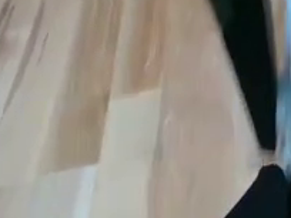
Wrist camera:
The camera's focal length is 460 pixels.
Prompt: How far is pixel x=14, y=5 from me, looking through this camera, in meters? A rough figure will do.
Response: Roughly 0.47 m from the viewpoint.

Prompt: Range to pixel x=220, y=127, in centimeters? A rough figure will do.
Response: Maybe 28 cm.

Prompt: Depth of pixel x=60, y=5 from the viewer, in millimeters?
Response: 442 mm, roughly.

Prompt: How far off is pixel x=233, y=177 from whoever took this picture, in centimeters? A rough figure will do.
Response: The camera is 25 cm from pixel x=233, y=177.

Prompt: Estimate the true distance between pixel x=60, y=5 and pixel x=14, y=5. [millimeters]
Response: Straight line: 57 mm.

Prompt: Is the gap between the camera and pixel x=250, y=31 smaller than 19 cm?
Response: yes

